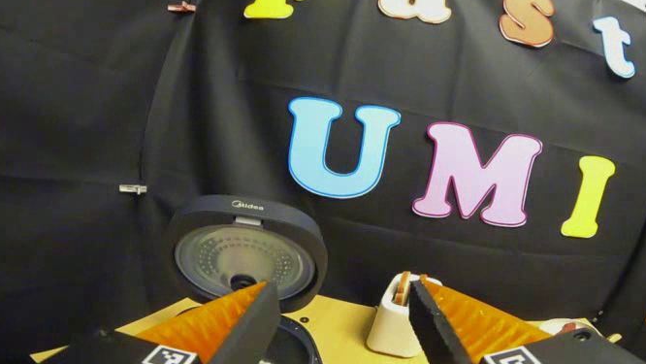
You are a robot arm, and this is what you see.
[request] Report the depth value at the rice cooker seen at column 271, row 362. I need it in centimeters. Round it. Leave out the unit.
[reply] 46
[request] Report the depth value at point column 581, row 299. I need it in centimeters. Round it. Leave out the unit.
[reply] 75
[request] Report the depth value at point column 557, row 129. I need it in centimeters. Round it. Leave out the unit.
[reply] 75
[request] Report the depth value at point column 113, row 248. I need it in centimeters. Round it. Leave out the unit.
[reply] 88
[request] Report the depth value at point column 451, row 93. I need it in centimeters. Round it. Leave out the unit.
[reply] 83
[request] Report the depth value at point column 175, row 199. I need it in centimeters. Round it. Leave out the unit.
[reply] 103
